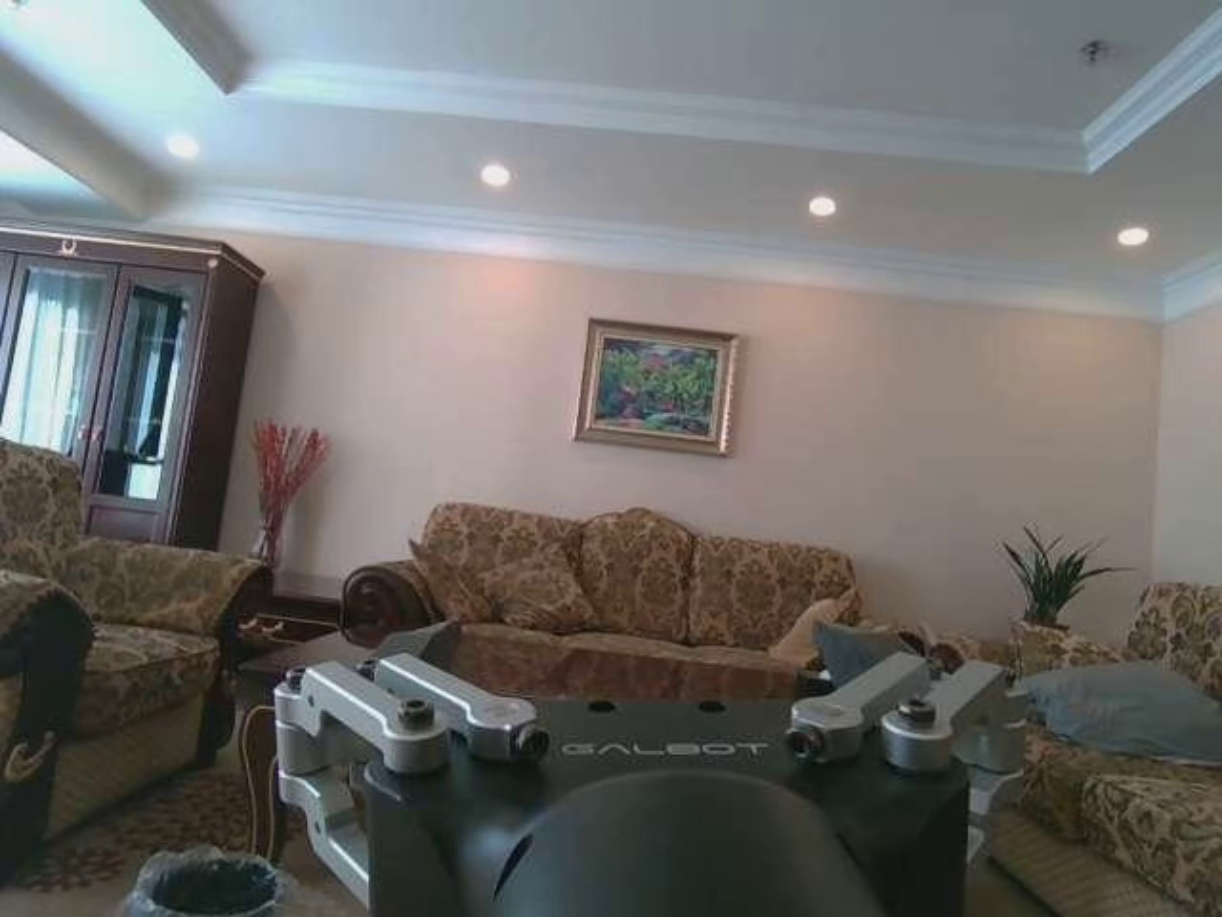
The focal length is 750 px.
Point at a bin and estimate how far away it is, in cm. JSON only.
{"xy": [205, 881], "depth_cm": 123.6}
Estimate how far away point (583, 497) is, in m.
3.809
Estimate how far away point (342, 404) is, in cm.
388.9
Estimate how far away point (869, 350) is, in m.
3.838
